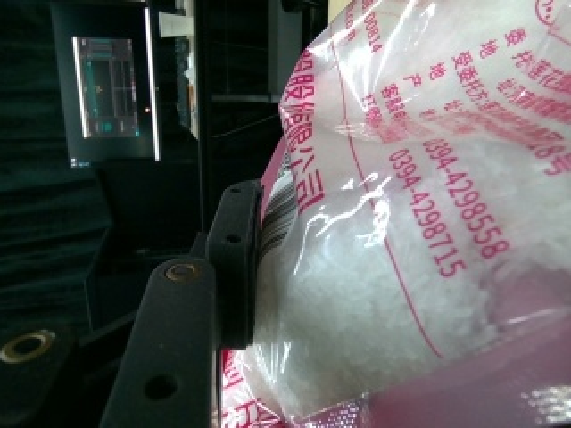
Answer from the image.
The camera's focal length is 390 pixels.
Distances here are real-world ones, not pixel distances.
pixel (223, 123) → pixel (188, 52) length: 50 centimetres.
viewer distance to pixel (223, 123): 172 centimetres.
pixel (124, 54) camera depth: 147 centimetres.
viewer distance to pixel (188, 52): 124 centimetres.
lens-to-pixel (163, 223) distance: 189 centimetres.
